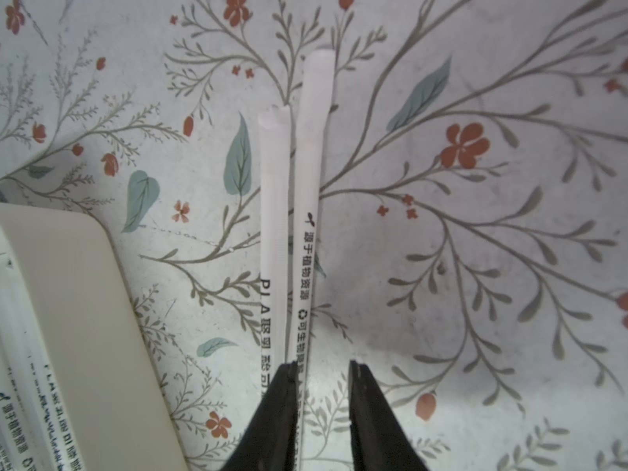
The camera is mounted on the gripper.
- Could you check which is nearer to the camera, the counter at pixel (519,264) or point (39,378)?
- The counter at pixel (519,264) is in front.
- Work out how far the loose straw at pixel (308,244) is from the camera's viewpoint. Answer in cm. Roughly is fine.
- 11 centimeters from the camera.
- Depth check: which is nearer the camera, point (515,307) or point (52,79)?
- Pretty sure it's point (515,307).
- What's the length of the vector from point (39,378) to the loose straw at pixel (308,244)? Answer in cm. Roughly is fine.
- Estimated: 19 centimeters.
